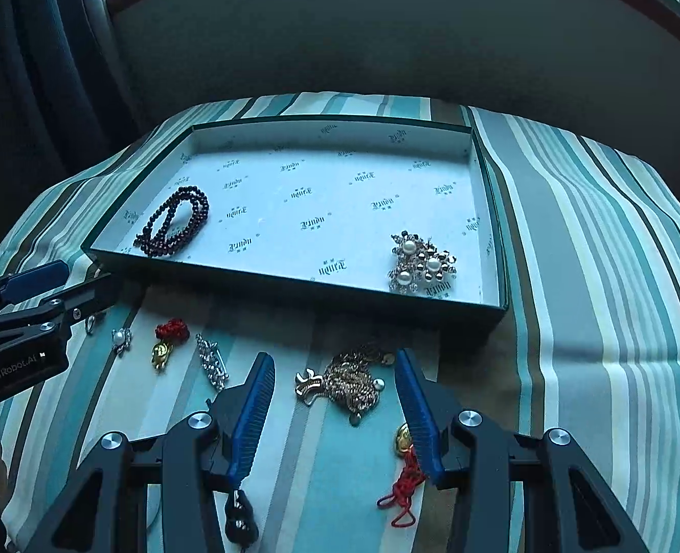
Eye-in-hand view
Let me know the depth of the pearl brooch located at (x=421, y=262). Answer: 19.7 centimetres.
Which one is closer up, the red-corded gold charm located at (x=403, y=477) or the shallow green box located at (x=280, y=292)? Answer: The red-corded gold charm.
What's the distance to the point at (x=101, y=337) from the camera position? Answer: 19.5 centimetres.
Estimate how far from the lens the dark pendant located at (x=240, y=517) is. Answer: 11.3 centimetres.
Can you tell me whether the rhinestone pin located at (x=211, y=361) or the point at (x=513, y=118) is closer to the camera? Answer: The rhinestone pin located at (x=211, y=361).
The point at (x=349, y=119) vs the point at (x=222, y=346): is the first one nearer the camera? Yes or no? Answer: No.
